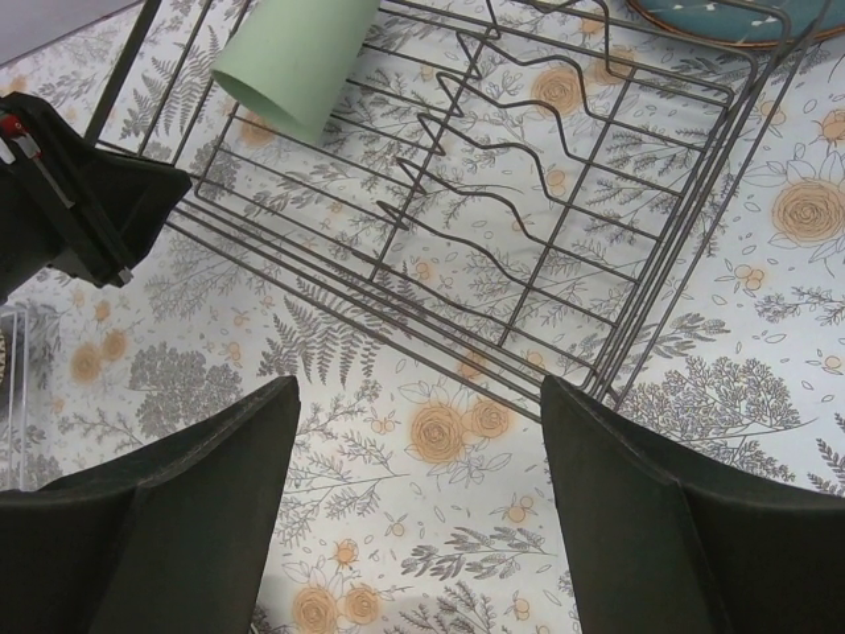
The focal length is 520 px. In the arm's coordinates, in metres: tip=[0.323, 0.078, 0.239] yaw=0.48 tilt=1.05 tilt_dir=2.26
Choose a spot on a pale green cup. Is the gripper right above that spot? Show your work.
Pale green cup: pixel (285, 65)
Going straight down, the gripper lands at: (520, 393)
Error right in the image ≈ -0.146 m
Error up in the image ≈ 0.220 m
Image right, in the arm's axes = (cos(yaw), sin(yaw)) = (cos(0.48), sin(0.48)) = (0.887, 0.462)
Image up, in the arm's axes = (-sin(yaw), cos(yaw)) = (-0.462, 0.887)
Move = error right × image right + error up × image up = -0.146 × (0.887, 0.462) + 0.220 × (-0.462, 0.887) = (-0.231, 0.128) m
New position = tip + move = (0.323, 0.078) + (-0.231, 0.128) = (0.092, 0.206) m
Length of the move = √((-0.231)² + 0.128²) = 0.264 m
Lined up (within 0.02 m)? 0.264 ≥ 0.02, so no
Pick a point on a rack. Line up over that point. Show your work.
Rack: pixel (605, 168)
Going straight down, the gripper lands at: (520, 393)
Error right in the image ≈ 0.054 m
Error up in the image ≈ 0.145 m
Image right, in the arm's axes = (cos(yaw), sin(yaw)) = (cos(0.48), sin(0.48)) = (0.887, 0.462)
Image up, in the arm's axes = (-sin(yaw), cos(yaw)) = (-0.462, 0.887)
Move = error right × image right + error up × image up = 0.054 × (0.887, 0.462) + 0.145 × (-0.462, 0.887) = (-0.019, 0.154) m
New position = tip + move = (0.323, 0.078) + (-0.019, 0.154) = (0.304, 0.232) m
Length of the move = √((-0.019)² + 0.154²) = 0.155 m
Lined up to begin with (within 0.02 m)? 0.155 ≥ 0.02, so no
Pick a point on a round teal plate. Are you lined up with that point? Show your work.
Round teal plate: pixel (720, 23)
Going straight down, the gripper lands at: (520, 393)
Error right in the image ≈ 0.127 m
Error up in the image ≈ 0.231 m
Image right, in the arm's axes = (cos(yaw), sin(yaw)) = (cos(0.48), sin(0.48)) = (0.887, 0.462)
Image up, in the arm's axes = (-sin(yaw), cos(yaw)) = (-0.462, 0.887)
Move = error right × image right + error up × image up = 0.127 × (0.887, 0.462) + 0.231 × (-0.462, 0.887) = (0.006, 0.264) m
New position = tip + move = (0.323, 0.078) + (0.006, 0.264) = (0.329, 0.342) m
Length of the move = √(0.006² + 0.264²) = 0.264 m
Lined up (within 0.02 m)? 0.264 ≥ 0.02, so no
